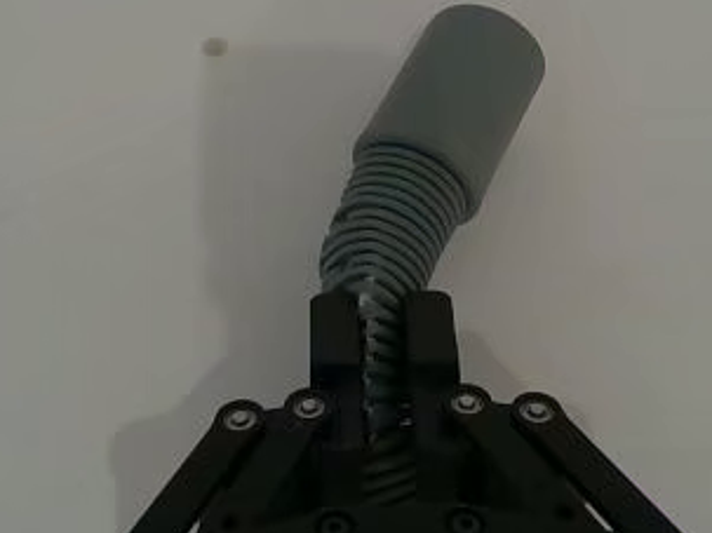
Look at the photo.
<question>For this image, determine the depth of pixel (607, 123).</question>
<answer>Around 206 mm</answer>
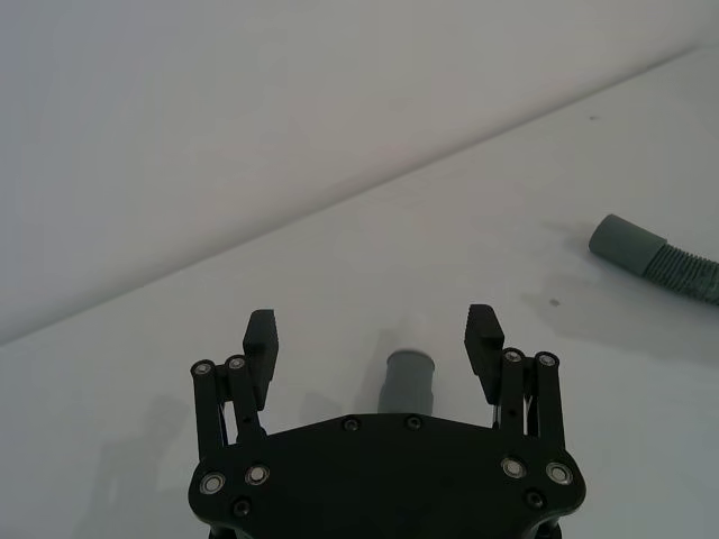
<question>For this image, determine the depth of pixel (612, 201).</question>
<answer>Around 369 mm</answer>
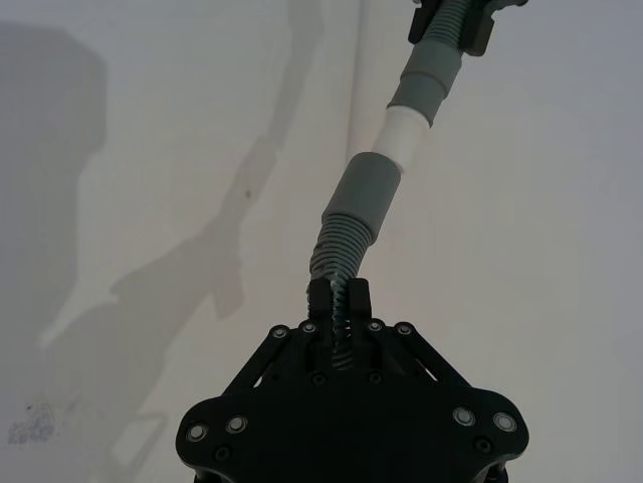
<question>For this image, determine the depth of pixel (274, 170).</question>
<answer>Around 262 mm</answer>
